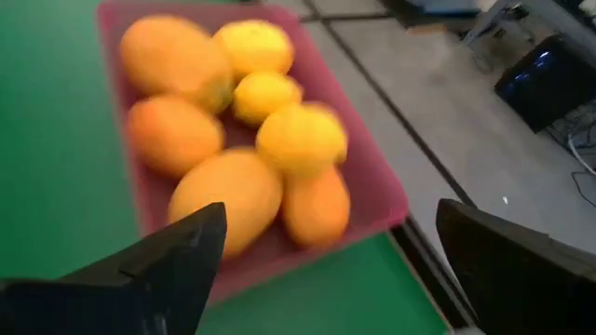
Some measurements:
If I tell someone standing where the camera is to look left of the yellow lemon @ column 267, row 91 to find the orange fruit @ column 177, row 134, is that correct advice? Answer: Yes.
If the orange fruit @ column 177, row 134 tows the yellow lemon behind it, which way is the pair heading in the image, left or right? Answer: Left.
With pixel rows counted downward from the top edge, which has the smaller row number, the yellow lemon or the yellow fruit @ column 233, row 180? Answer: The yellow lemon.
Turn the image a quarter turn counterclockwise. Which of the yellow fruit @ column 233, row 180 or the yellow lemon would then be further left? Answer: The yellow lemon.
